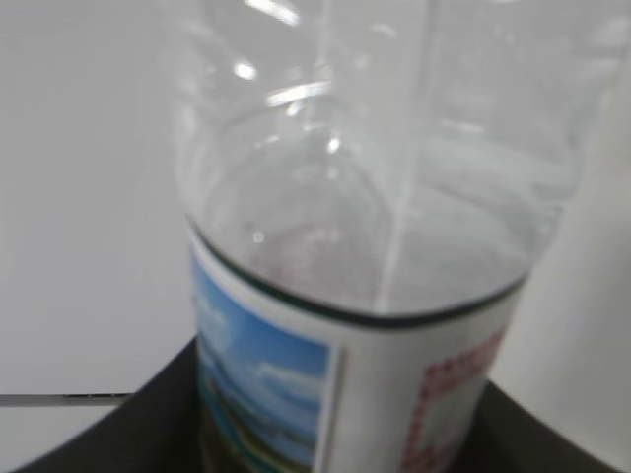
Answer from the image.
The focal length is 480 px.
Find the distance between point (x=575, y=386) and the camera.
20.9 cm or so.
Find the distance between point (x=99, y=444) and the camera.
7.1 cm or so.
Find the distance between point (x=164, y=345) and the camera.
33.2 cm or so.
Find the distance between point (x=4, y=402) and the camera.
31.5 cm or so.
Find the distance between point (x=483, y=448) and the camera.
7.4 cm or so.
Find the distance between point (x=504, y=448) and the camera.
7.2 cm or so.
